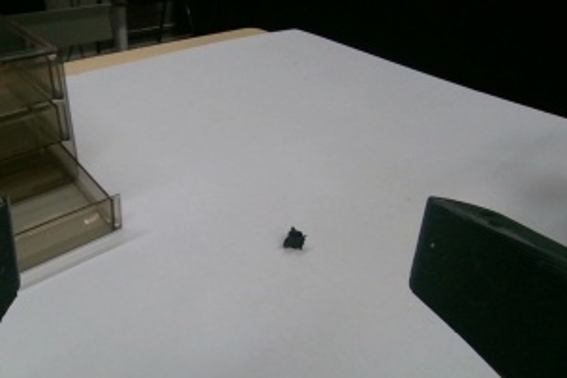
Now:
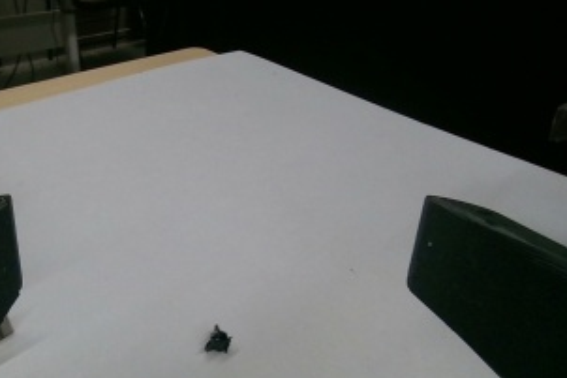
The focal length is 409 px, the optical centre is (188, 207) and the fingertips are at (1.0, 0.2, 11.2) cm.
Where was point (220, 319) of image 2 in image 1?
[295, 224]
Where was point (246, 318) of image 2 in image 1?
[316, 227]
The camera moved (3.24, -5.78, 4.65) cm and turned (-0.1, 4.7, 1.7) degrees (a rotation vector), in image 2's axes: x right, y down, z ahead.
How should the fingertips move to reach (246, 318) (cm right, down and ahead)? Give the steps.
Same point in image 1: (316, 227)
Lens distortion: small
Corrected for the turn = (316, 227) rotated by (0.1, -4.7, -1.7) degrees = (281, 223)
Parallax in y = 223 - 318 = -95 px
Pixels from centre = 223 - 207 = 16 px
Depth = (focal length * move down - pixels from centre * move ahead) / parallax = (409 * (-5.78) - 16 * 4.65) / (-95) = (-2364.02 - 74.4) / (-95) = -2438.42 / (-95) = 25.7 cm
Right of the camera = (x - centre x) * depth / focal length = (246 - 188) * 25.7 / 409 = 3.6 cm
Down from the camera = (y - centre y) * depth / focal length = (318 - 207) * 25.7 / 409 = 7.0 cm
From the fingertips = (right, down, depth) - fingertips = (3.6, 7.0, 25.7) - (1.0, 0.2, 11.2) = (2.6, 6.8, 14.5) cm
Would closing now pinch that exact spot? no
